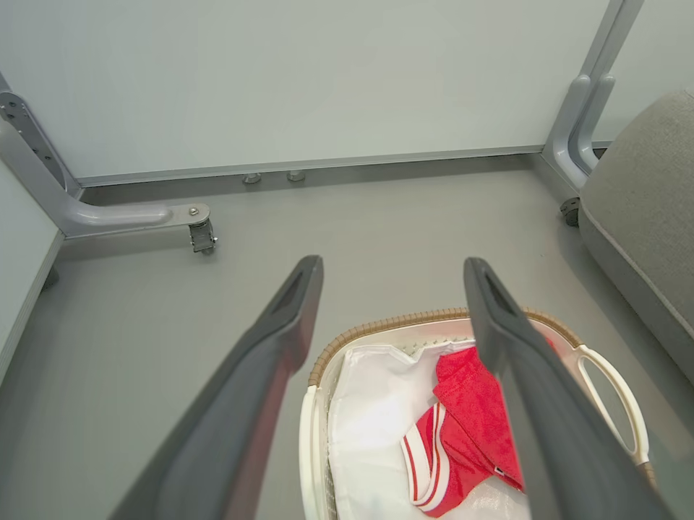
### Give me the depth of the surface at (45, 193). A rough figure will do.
From the lens, the surface at (45, 193) is about 51 centimetres away.

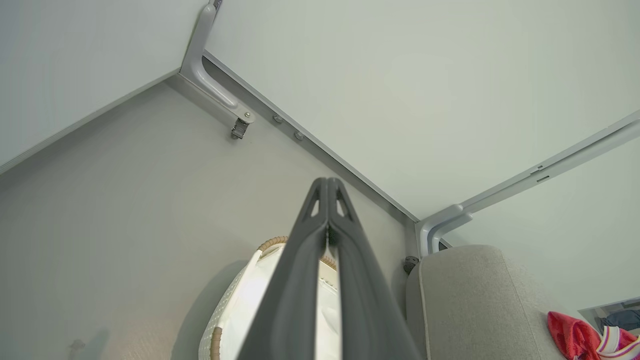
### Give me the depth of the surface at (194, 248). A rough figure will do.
From the lens, the surface at (194, 248) is about 47 centimetres away.

